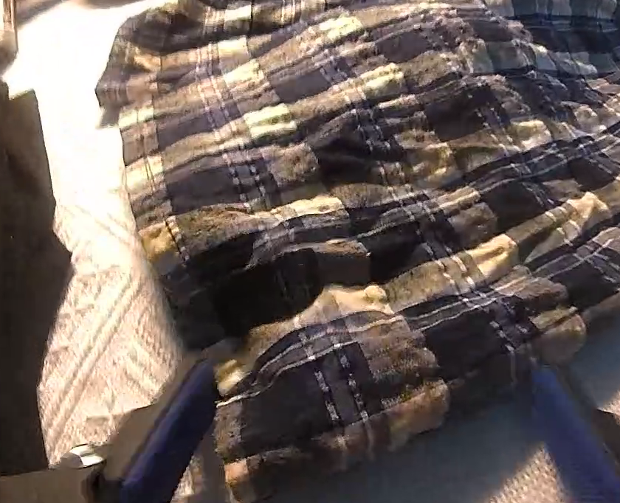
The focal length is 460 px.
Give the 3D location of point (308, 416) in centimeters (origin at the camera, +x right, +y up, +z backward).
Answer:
(-0.1, -3.7, -9.7)

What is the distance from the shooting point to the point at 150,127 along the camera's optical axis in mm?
170

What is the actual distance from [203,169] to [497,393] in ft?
0.379

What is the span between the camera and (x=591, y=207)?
0.131 meters

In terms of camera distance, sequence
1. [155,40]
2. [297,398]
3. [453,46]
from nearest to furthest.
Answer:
[297,398]
[453,46]
[155,40]

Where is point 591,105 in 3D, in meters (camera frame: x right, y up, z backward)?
(0.126, 0.068, -0.170)

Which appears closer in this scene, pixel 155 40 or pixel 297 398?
pixel 297 398

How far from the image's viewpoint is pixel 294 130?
6.27 inches

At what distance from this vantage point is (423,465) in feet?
0.337

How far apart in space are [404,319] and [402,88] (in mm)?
96

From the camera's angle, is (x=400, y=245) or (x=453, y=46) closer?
(x=400, y=245)

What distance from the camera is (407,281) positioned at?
12.5 cm

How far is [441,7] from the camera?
18.8 cm

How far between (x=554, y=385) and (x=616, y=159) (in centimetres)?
11.0

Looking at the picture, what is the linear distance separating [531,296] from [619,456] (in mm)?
57

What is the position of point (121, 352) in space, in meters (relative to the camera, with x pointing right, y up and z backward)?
(-0.055, -0.029, -0.121)

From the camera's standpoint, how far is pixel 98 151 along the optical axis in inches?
7.16

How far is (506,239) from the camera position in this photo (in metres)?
0.129

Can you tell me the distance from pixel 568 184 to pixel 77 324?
172 mm

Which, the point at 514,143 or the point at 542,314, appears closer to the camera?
the point at 542,314

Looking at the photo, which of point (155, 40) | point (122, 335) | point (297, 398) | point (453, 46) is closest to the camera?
point (297, 398)

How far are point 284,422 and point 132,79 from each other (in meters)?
0.181

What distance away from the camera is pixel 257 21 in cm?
23.2
